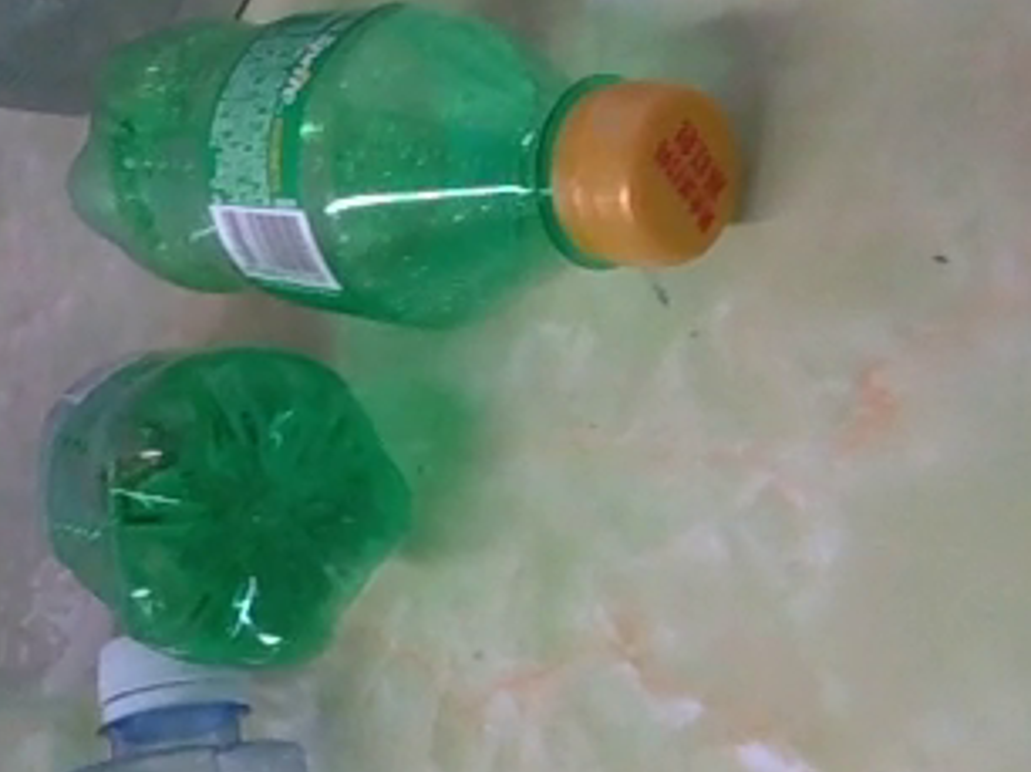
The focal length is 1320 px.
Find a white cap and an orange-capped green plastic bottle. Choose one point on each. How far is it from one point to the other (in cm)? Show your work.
White cap: pixel (139, 679), depth ≈ 29.1 cm
Orange-capped green plastic bottle: pixel (392, 166), depth ≈ 22.4 cm
Gap across the image ≈ 12.7 cm
Depth gap = 29.1 - 22.4 = 6.7 cm
Distance = √(gap across the image² + depth gap²) = √(12.7² + 6.7²) = 14.4 cm
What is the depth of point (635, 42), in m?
0.254
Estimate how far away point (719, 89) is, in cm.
23.4
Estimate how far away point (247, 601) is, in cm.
24.1
